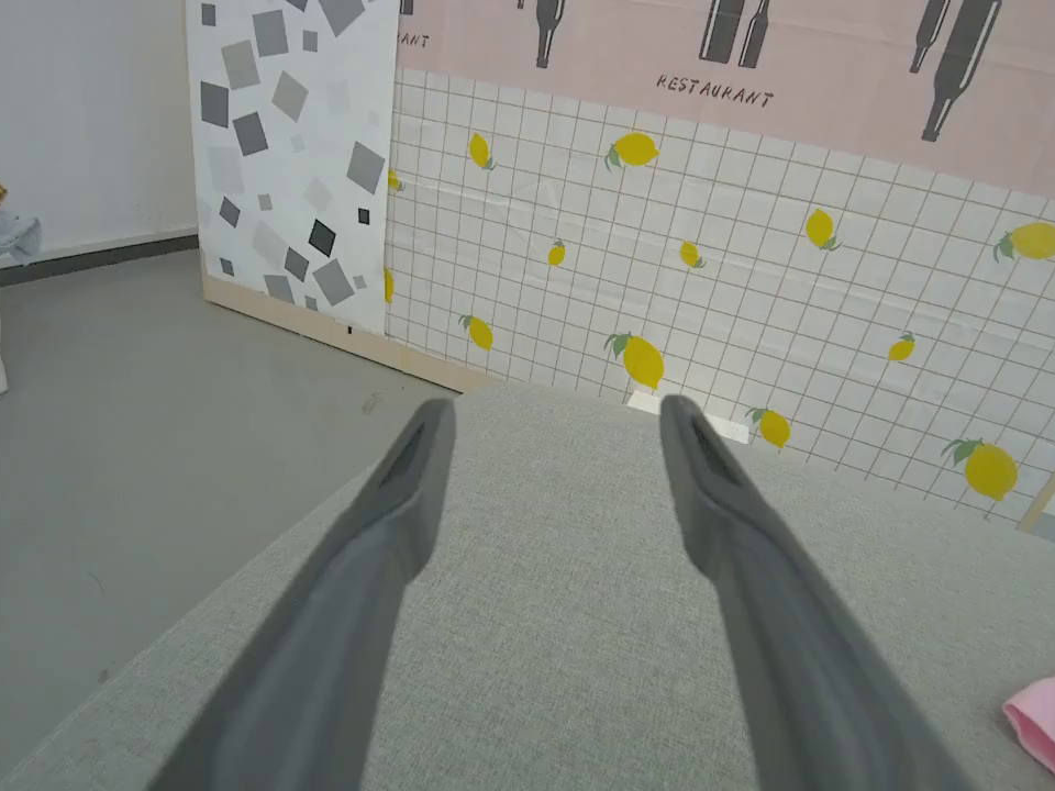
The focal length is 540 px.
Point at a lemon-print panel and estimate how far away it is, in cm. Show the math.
Position in the image: (768, 276)
Endpoints: (730, 421), (798, 143)
Apparent size = sqrt((798 - 730)^2 + (421 - 143)^2) = 286 px
Physical size ≈ 47.2 cm
Distance from the camera = focal length * physical size / apparent size = 540 * 47.2 / 286 = 89.1 cm
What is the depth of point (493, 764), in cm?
21.3
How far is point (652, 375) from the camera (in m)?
1.012
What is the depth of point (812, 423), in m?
0.931
